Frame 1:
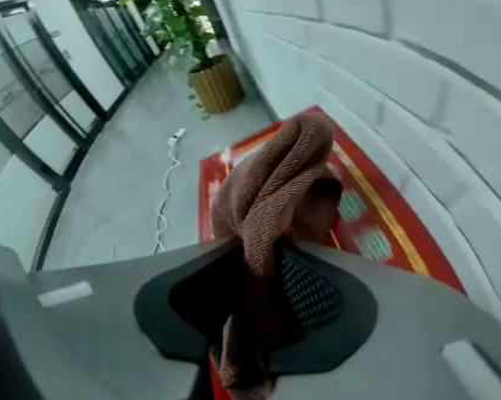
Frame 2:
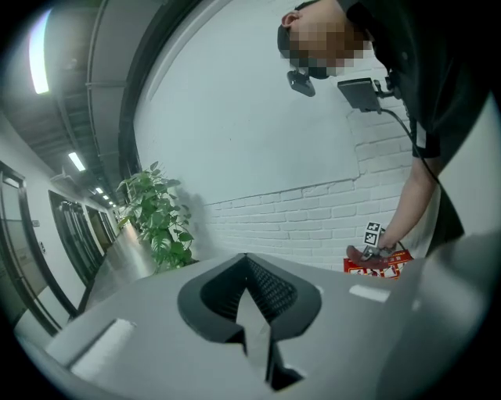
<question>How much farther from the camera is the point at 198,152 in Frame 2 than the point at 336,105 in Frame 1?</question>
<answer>56.4cm</answer>
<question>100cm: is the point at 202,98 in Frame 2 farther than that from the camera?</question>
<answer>no</answer>
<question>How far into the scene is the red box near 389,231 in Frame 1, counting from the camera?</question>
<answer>11.2cm</answer>
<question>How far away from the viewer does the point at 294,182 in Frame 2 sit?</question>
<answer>55.3cm</answer>
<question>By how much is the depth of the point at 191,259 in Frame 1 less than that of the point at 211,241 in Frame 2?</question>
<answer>109.3cm</answer>
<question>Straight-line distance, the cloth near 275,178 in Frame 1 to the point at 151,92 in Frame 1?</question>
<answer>323.8cm</answer>
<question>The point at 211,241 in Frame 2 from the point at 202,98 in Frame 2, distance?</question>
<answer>126.0cm</answer>
